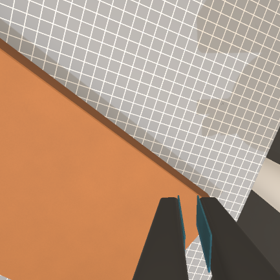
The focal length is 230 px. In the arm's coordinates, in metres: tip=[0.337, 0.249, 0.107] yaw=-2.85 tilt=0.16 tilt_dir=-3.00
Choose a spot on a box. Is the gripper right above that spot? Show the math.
Box: pixel (50, 178)
Where the gripper would land: (153, 141)
Offset right in the picture ≈ -0.079 m
Offset up in the picture ≈ -0.015 m
Picture right, in the arm's axes = (cos(yaw), sin(yaw)) = (cos(-2.85), sin(-2.85)) = (-0.958, -0.287)
Picture up, in the arm's axes = (-sin(yaw), cos(yaw)) = (0.287, -0.958)
Move = offset right × picture right + offset up × picture up = -0.079 × (-0.958, -0.287) + (-0.015) × (0.287, -0.958) = (0.071, 0.037) m
Goal = tip + move = (0.337, 0.249) + (0.071, 0.037) = (0.408, 0.286) m
Distance to move = √(0.071² + 0.037²) = 0.080 m
Lined up (within 0.02 m)? 0.080 ≥ 0.02, so no
